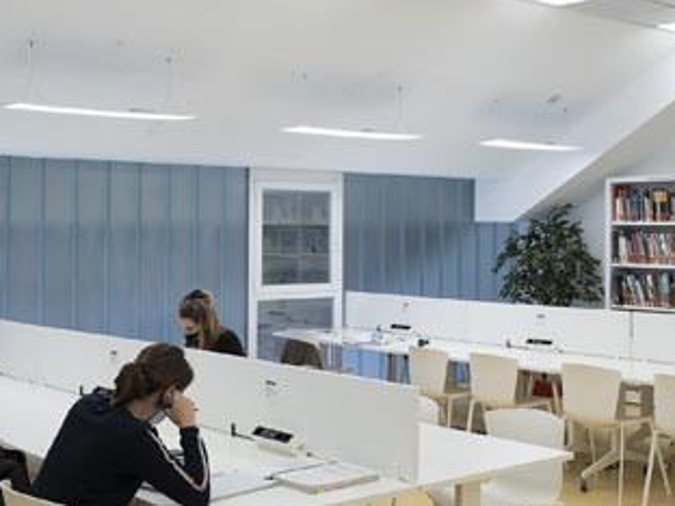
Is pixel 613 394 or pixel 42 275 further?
pixel 42 275

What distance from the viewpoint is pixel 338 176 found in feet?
32.6

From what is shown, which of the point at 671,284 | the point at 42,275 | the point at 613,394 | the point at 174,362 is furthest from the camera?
the point at 671,284

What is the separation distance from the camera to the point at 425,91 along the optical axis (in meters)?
8.35

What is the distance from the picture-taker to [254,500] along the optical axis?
12.0 feet

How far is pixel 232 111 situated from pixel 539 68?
2499 millimetres

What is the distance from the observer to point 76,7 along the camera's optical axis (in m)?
6.02

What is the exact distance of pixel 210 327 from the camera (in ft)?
18.4

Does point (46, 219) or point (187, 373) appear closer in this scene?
point (187, 373)

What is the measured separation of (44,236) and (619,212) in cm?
534

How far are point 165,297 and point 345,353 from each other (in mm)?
2192

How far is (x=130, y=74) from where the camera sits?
6965 millimetres

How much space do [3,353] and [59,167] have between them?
191 cm

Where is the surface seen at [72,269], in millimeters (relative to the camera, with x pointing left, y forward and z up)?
(2010, 8257, -117)

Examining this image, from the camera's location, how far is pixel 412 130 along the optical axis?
9.11m

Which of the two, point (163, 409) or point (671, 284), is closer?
point (163, 409)

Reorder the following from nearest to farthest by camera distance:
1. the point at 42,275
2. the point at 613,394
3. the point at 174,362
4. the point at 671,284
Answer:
the point at 174,362 → the point at 613,394 → the point at 42,275 → the point at 671,284

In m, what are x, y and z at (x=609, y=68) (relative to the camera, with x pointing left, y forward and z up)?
(-2.28, 8.79, 1.56)

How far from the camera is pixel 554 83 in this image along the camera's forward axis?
8.80 meters

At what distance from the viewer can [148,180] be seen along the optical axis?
8.62m

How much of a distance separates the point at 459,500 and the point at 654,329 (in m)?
3.63

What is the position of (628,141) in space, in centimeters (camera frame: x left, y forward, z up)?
(-265, 953, 101)

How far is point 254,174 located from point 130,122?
1.83m
